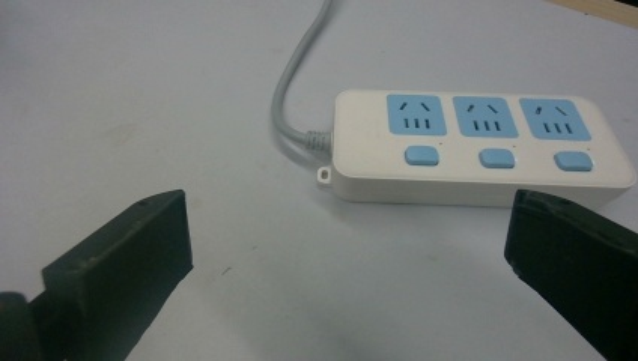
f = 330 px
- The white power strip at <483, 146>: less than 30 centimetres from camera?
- Yes.
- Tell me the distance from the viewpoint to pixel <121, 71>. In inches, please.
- 11.0 inches.
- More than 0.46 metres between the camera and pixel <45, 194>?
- No.
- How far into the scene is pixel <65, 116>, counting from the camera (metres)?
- 0.251 metres.
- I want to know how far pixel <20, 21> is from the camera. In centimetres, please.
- 32.3 centimetres.
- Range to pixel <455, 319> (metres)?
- 0.166 metres.
